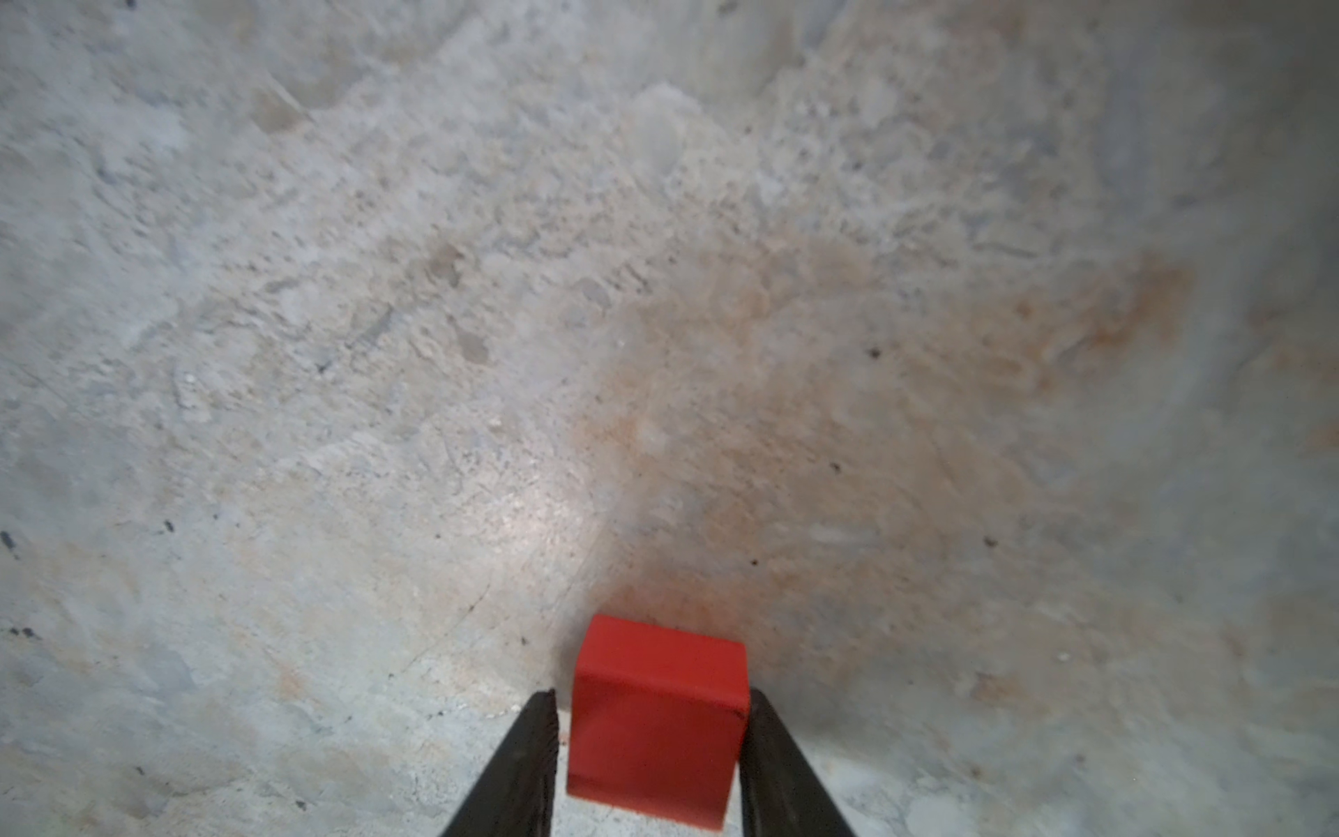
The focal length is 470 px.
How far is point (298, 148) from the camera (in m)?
0.077
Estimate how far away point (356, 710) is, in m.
0.113
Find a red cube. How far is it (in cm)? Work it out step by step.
Pixel: (662, 684)
Edges: (573, 705), (742, 739)
Span in the image = √((742 - 573)² + (739 - 705)²) = 172 px
True span ≈ 3.0 cm
Depth = focal length × true span / span in the image = 470 × 3.0 / 172 = 8.2 cm
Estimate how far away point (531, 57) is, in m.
0.069
